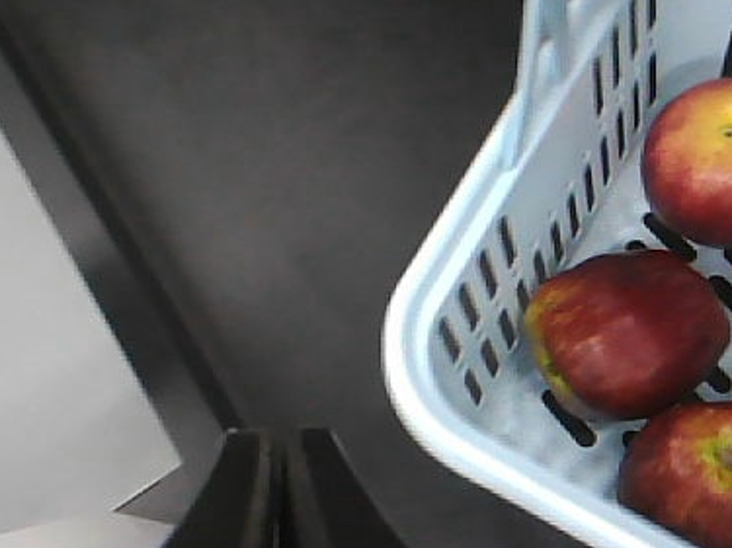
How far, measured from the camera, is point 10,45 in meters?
0.595

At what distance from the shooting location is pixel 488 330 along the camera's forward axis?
0.426 metres

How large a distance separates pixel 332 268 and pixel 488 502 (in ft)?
0.501

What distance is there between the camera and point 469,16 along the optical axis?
597 mm

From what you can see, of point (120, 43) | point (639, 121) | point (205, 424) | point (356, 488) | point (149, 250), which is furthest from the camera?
point (120, 43)

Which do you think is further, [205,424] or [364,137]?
[364,137]

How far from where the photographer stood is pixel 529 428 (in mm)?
471

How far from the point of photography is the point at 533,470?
0.342 metres

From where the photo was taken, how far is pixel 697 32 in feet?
1.507

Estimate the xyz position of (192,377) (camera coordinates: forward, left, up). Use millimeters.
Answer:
(442, 80, -48)

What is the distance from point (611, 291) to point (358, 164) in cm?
19.0

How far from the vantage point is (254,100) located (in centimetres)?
60.3

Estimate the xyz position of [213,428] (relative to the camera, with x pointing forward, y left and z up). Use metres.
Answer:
(0.433, 0.069, -0.070)

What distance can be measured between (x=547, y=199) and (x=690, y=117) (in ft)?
0.284

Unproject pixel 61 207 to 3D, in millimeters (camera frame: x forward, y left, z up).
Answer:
(485, 156, 34)

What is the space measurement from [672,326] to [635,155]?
12.1 centimetres

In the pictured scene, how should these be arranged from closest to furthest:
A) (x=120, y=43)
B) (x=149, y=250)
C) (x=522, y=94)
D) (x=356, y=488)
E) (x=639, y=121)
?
(x=356, y=488) → (x=522, y=94) → (x=639, y=121) → (x=149, y=250) → (x=120, y=43)

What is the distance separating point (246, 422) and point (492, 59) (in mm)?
257

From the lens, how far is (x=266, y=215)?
22.37 inches

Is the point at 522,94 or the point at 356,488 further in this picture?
the point at 522,94

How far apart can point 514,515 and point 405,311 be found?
0.544ft

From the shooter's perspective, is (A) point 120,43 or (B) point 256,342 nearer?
(B) point 256,342

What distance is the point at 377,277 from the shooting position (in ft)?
1.770
